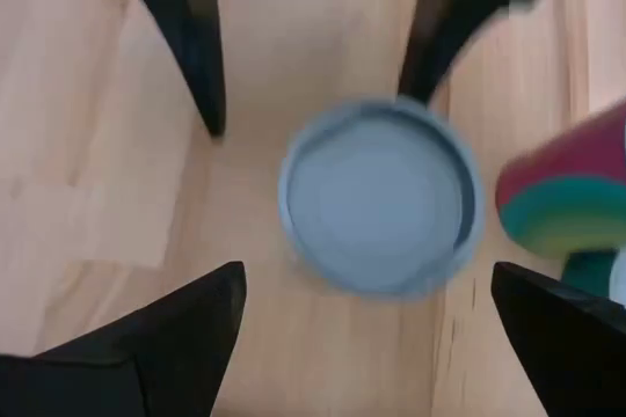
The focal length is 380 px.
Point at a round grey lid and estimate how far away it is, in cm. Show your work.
Pixel: (379, 180)
Edge pixels: (373, 100), (387, 293)
Apparent size = sqrt((387 - 373)**2 + (293 - 100)**2) = 194 px
Real size ~ 6.1 cm
Distance = focal length * real size / apparent size = 380 * 6.1 / 194 = 11.9 cm
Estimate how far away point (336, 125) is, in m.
0.118
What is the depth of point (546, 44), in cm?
23.9
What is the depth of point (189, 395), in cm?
7.4
